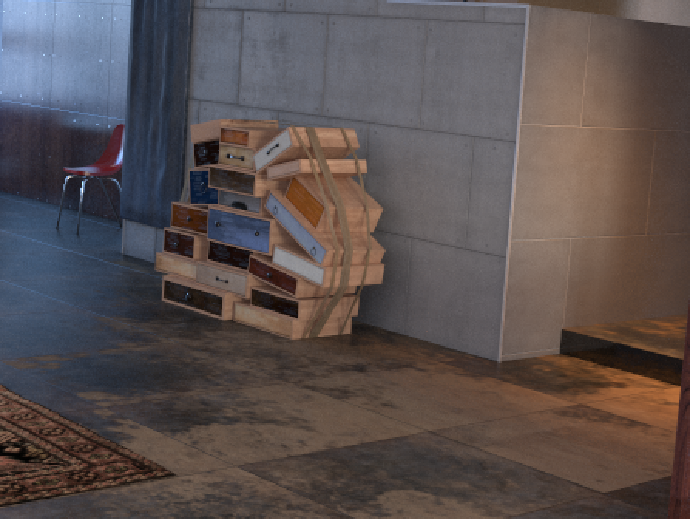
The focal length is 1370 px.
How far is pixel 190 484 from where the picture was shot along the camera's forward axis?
5.64m

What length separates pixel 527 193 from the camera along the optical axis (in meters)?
8.16

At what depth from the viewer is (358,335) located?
28.8 feet

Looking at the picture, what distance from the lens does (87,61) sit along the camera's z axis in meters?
14.0

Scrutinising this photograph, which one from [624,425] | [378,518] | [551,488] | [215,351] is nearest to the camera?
[378,518]

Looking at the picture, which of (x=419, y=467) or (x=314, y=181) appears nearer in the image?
(x=419, y=467)

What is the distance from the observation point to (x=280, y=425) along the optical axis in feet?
21.6

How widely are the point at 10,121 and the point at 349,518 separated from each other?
10.9 metres

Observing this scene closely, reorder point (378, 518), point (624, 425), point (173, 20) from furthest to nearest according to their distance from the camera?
point (173, 20) → point (624, 425) → point (378, 518)

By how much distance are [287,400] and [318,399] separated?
17 centimetres

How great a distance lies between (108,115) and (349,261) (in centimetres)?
593

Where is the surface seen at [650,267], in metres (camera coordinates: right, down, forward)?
(2.05, 0.06, 9.04)

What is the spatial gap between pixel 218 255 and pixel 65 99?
5.67 m

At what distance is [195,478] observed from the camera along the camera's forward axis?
572 cm

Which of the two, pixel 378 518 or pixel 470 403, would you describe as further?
pixel 470 403

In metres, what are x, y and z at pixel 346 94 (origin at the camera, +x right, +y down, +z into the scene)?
(0.01, -1.11, 9.25)

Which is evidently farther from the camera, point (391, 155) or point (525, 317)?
point (391, 155)

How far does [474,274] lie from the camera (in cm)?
837

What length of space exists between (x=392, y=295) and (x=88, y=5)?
20.7 ft

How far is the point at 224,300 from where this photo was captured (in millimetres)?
9019

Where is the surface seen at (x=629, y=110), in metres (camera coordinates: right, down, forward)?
(1.82, -0.96, 8.64)

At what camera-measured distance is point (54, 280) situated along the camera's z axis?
10.1 m

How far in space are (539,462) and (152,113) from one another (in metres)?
5.84
